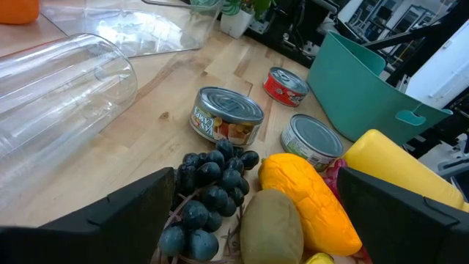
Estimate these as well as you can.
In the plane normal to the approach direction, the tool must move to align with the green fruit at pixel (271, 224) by 2 cm to the right and 7 cm down.
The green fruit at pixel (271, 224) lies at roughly 18 cm from the camera.
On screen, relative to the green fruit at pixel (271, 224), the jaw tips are higher.
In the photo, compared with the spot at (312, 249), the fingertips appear higher.
